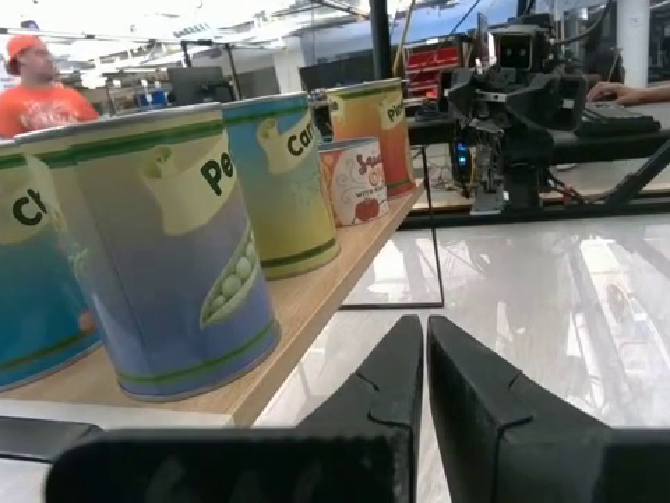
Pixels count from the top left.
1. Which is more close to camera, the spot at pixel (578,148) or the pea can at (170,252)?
The pea can at (170,252).
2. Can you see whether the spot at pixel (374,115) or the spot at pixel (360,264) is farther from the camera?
The spot at pixel (374,115).
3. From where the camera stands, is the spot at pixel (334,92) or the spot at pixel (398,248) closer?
The spot at pixel (334,92).
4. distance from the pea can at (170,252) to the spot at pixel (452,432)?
11.4 cm.
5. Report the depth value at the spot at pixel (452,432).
7.6 cm.
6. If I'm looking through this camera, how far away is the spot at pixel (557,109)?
49.8 cm.
